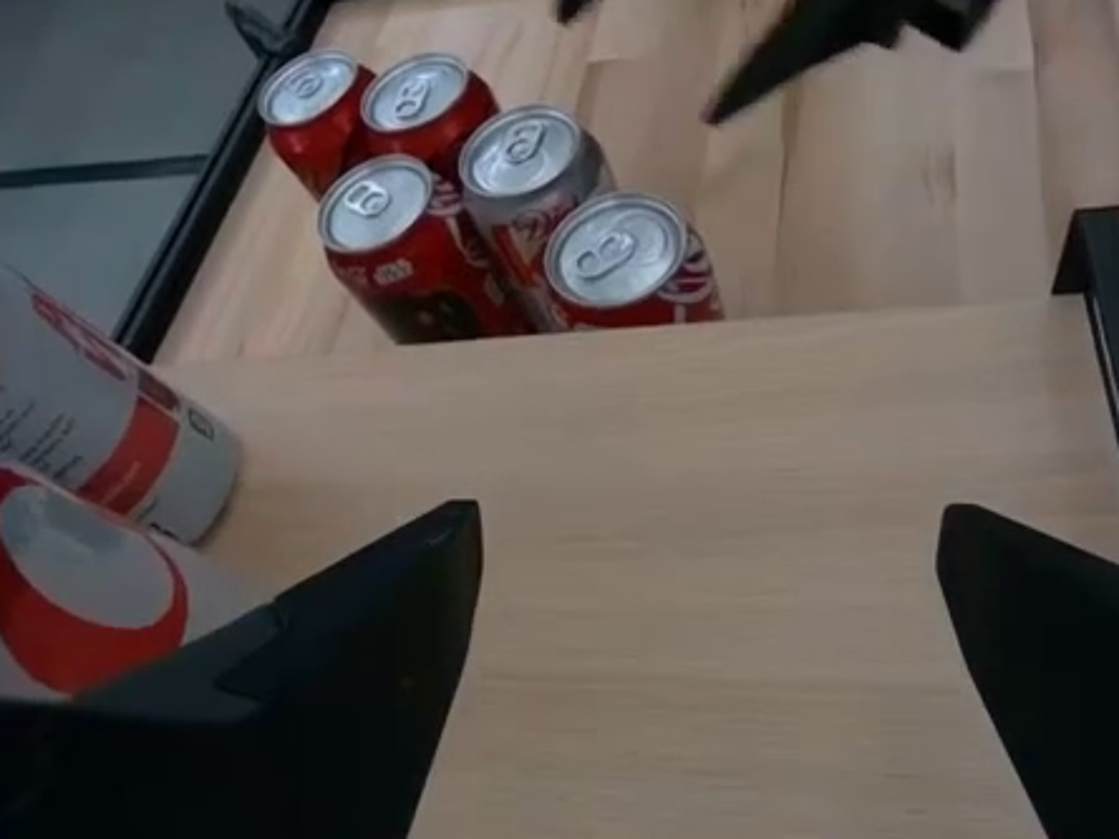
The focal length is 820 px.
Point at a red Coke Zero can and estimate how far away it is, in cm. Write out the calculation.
Location: (628, 260)
Endpoints: (545, 264), (706, 254)
Span in pixels = √((706 − 545)² + (264 − 254)²) = 161 px
Actual span ≈ 6.0 cm
Depth = focal length × actual span / span in pixels = 820 × 6.0 / 161 = 30.6 cm
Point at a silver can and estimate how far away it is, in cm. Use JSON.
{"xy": [13, 595], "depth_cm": 12.4}
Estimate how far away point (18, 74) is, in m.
2.561
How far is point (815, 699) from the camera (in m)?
0.187
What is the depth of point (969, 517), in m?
0.101
